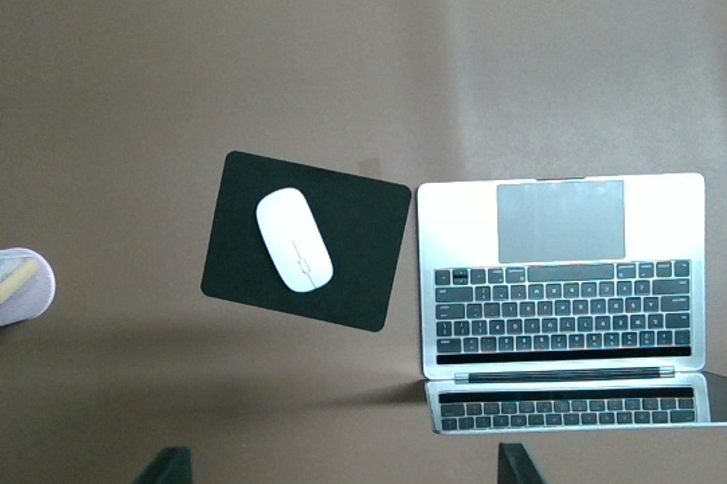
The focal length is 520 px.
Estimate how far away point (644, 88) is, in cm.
54.6
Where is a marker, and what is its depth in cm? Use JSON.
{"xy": [22, 274], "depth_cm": 53.7}
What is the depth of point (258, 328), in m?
0.57
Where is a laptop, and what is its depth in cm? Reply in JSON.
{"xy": [562, 287], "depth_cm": 55.3}
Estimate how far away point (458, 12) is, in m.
0.55
